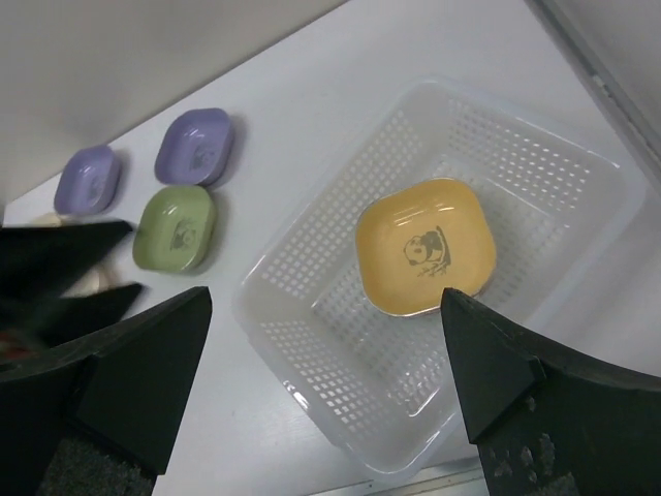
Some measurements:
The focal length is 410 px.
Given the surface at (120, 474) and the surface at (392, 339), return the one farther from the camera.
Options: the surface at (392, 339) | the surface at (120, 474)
the surface at (392, 339)
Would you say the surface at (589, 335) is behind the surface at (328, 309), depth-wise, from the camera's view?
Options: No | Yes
No
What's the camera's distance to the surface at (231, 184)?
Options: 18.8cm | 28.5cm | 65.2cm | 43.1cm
65.2cm
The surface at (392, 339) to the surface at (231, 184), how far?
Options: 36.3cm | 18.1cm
36.3cm
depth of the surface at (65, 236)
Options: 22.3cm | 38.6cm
22.3cm
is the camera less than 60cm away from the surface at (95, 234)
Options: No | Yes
Yes
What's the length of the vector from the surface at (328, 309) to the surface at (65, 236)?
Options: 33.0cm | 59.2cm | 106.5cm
33.0cm
